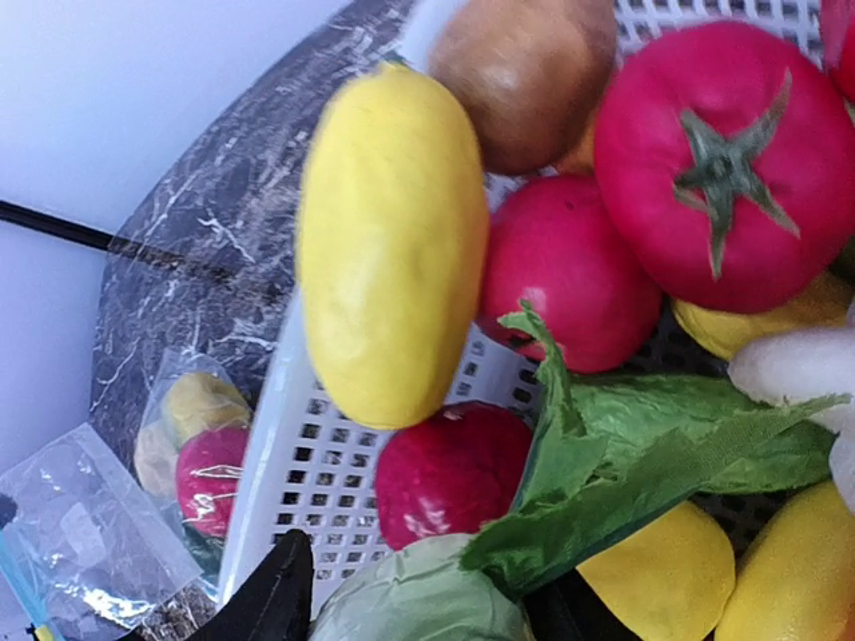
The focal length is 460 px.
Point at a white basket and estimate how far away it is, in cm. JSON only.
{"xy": [310, 464], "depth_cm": 17.9}
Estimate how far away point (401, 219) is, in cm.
11.0
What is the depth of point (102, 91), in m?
0.492
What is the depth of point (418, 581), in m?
0.069
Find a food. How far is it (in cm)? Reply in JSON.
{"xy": [390, 241], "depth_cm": 11.2}
